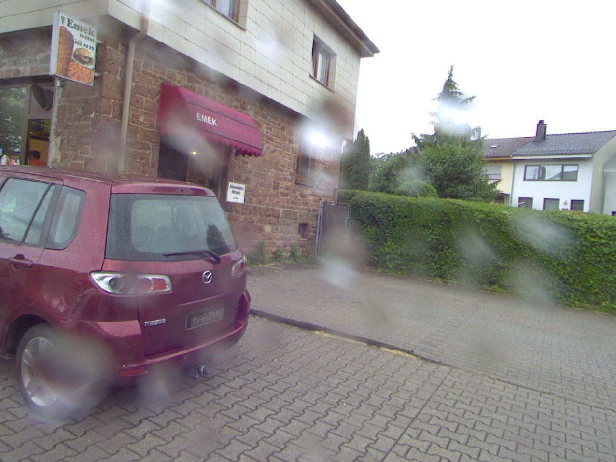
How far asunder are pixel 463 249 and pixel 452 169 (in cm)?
662

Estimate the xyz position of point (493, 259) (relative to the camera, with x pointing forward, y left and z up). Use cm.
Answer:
(1182, -453, -68)

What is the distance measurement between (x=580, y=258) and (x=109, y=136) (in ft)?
33.7

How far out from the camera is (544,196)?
129 feet

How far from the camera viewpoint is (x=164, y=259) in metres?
3.03

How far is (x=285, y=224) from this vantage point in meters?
12.5

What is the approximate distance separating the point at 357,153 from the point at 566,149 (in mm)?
16460

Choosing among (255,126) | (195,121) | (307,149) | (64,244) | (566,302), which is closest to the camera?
(64,244)

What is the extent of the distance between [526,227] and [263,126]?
22.0 ft

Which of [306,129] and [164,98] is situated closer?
[164,98]

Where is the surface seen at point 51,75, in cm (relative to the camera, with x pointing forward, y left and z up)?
(795, 436, 255)

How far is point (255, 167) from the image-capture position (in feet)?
37.0

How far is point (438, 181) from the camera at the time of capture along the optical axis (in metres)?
18.5

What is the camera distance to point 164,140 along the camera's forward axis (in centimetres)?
883

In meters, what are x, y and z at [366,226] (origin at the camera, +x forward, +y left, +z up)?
(13.32, -1.61, 0.12)

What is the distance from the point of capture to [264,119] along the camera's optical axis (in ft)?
37.4

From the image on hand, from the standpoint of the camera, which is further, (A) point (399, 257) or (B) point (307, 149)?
(B) point (307, 149)

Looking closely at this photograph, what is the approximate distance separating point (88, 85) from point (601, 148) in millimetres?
40716

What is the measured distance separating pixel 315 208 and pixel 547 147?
3368 cm

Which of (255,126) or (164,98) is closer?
(164,98)

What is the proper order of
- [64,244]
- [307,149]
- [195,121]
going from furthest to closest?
[307,149]
[195,121]
[64,244]

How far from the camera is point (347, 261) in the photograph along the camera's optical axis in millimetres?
13560

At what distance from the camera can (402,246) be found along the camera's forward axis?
12.8 m
